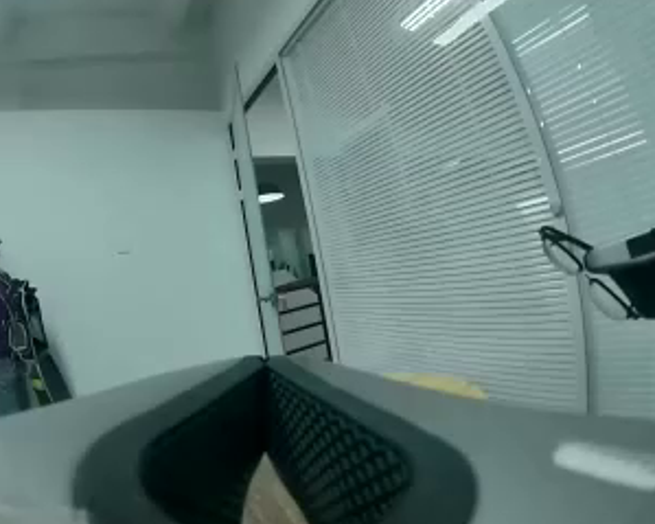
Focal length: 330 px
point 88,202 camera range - 183.3 centimeters
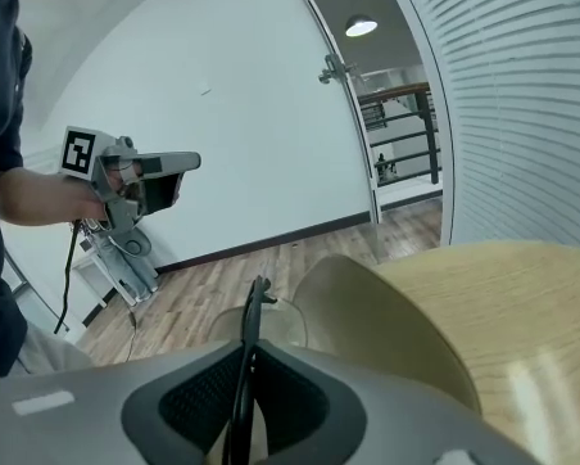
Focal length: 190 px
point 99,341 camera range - 115.3 centimeters
